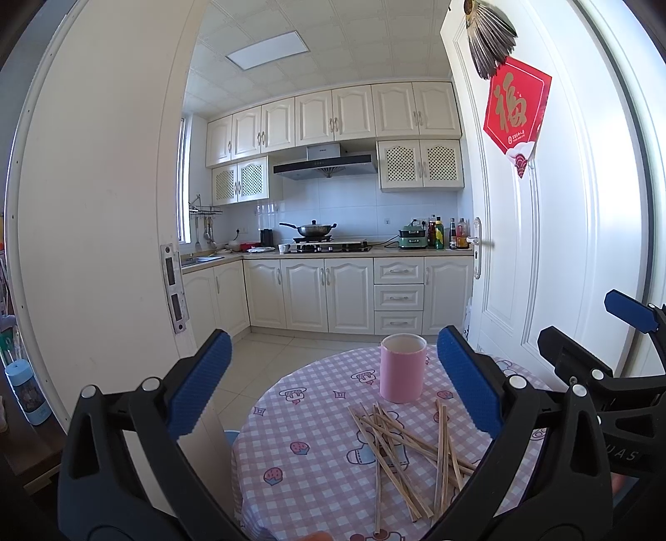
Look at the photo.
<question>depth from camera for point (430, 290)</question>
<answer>About 75.4 inches from the camera.</answer>
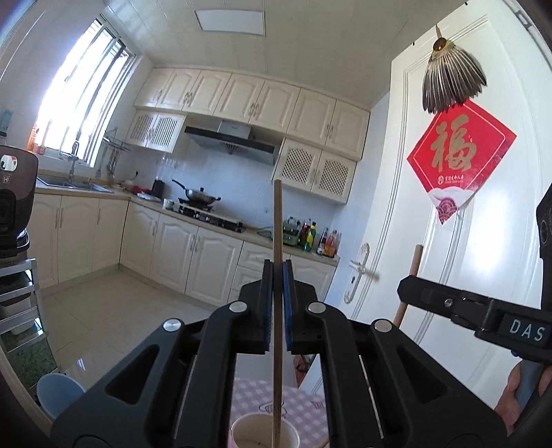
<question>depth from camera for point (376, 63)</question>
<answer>About 47.1 inches from the camera.</answer>
